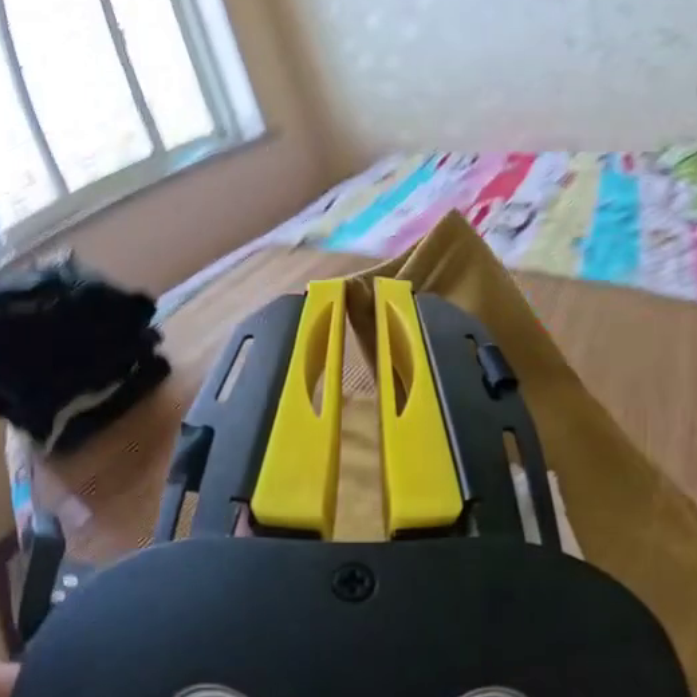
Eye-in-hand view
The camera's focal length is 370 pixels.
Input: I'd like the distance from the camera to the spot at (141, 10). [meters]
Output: Roughly 1.141 m.
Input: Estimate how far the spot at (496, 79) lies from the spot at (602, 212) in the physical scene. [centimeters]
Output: Roughly 72.9 cm.
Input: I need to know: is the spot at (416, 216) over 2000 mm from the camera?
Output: No.
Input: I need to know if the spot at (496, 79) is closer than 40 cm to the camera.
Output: No.
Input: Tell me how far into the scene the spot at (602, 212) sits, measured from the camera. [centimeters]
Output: Roughly 70.1 cm.
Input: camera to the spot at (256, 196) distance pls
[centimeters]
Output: Roughly 156.9 cm.
